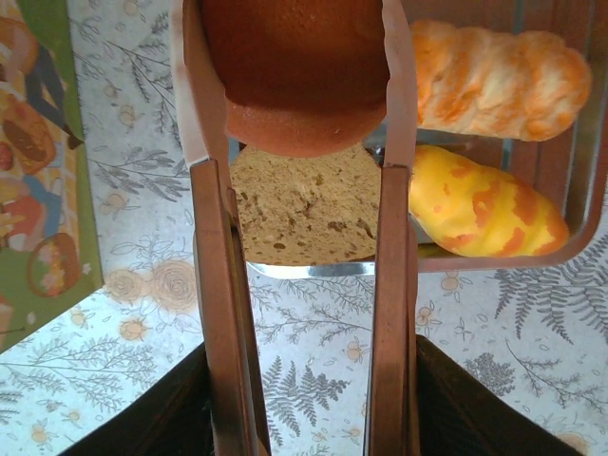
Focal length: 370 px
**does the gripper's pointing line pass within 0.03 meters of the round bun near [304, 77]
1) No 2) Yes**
1

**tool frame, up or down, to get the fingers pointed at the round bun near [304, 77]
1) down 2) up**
2

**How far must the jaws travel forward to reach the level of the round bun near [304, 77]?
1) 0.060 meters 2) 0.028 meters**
1

